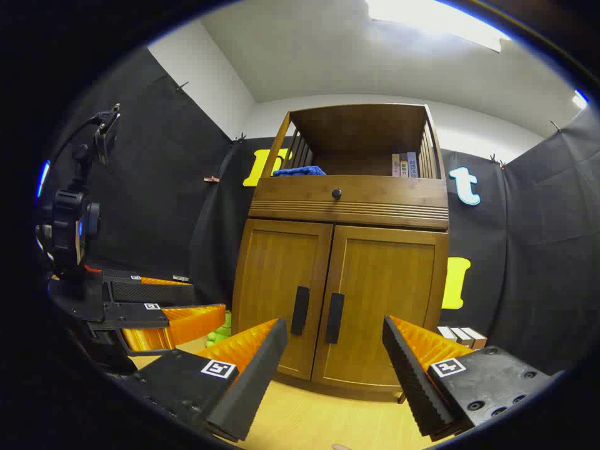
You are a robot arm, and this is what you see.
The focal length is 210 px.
Tell me the distance from the viewpoint to point (429,249). Roughly is fine.
Answer:
roughly 38 centimetres
Tell me the distance from the viewpoint to point (398,117). Roughly is fine.
Answer:
roughly 63 centimetres
Tell me the distance from the viewpoint to point (365,357). Roughly is fine.
Answer:
roughly 36 centimetres
Tell me the distance from the viewpoint to point (422,322). Roughly is fine.
Answer:
roughly 33 centimetres
Tell me the distance from the viewpoint to point (454,251). Roughly is fine.
Answer:
roughly 78 centimetres
Tell me the distance from the viewpoint to point (352,80). Roughly is fine.
Answer:
roughly 152 centimetres
What is the depth value of point (460,358)? Roughly is fine.
Answer:
roughly 5 centimetres
